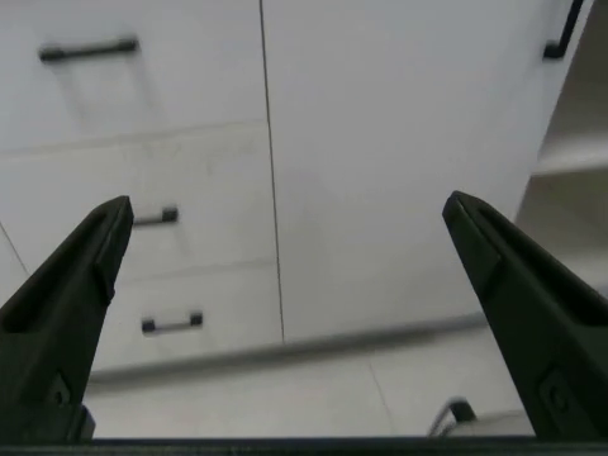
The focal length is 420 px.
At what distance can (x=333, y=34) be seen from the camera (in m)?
0.48

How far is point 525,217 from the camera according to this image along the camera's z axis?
1.01 m

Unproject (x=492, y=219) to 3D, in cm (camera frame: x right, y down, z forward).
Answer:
(5.0, -0.2, 11.7)

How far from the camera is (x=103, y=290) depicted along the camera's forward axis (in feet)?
0.33

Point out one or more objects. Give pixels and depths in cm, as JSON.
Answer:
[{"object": "white drawers", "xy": [131, 158], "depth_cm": 50.4}]

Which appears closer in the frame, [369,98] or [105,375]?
[369,98]

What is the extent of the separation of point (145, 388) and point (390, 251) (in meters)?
0.54

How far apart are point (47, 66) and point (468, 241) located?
482 mm

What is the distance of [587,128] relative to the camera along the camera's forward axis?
778 millimetres

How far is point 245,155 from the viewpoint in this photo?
535mm

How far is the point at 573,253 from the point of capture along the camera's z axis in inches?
36.89

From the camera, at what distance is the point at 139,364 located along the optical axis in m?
0.71

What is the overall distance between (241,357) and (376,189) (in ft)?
1.50

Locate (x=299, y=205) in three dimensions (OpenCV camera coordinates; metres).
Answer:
(-0.008, -0.032, 0.599)

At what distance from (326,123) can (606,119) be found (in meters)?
0.58

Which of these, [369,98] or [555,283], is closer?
[555,283]

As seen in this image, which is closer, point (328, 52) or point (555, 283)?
point (555, 283)

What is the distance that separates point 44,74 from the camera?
43.3cm
